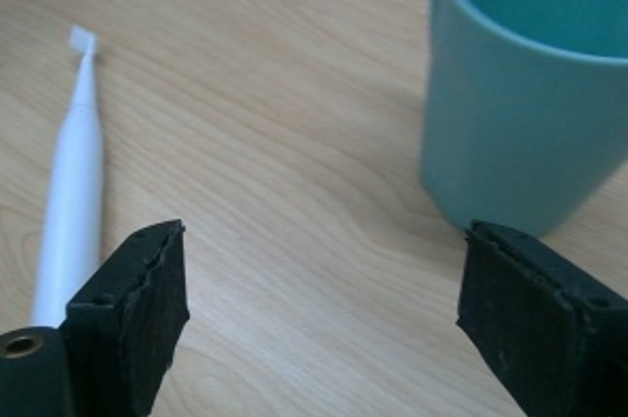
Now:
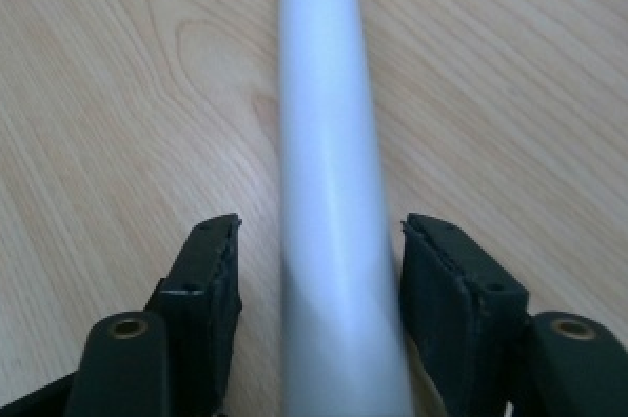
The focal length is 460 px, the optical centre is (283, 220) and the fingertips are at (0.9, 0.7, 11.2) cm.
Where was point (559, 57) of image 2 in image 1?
[267, 209]
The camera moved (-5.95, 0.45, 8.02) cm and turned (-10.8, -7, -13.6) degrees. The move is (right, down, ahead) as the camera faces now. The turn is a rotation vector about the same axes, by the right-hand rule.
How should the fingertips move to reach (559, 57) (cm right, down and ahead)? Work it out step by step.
In image 1: (267, 209)
Lens distortion: small
With the camera's turn undone = (267, 209) rotated by (10.8, 7, 13.6) degrees = (337, 125)
Shift in x = 337 − 559 = -222 px
Pixels from centre = 337 − 283 = 54 px
Depth = (focal length × move right − pixels from centre × move ahead) / shift = (460 × (-5.95) − 54 × 8.02) / (-222) = (-2737 − 433.08) / (-222) = -3170.08 / (-222) = 14.3 cm
Right of the camera = (x − centre x) × depth / focal length = (559 − 283) × 14.3 / 460 = 8.6 cm
Down from the camera = (y − centre y) × depth / focal length = (57 − 220) × 14.3 / 460 = -5.1 cm
Offset = (right, down, depth) − fingertips = (8.6, -5.1, 14.3) − (0.9, 0.7, 11.2) = (7.7, -5.8, 3.1) cm
Is that point where the fingertips would close? no
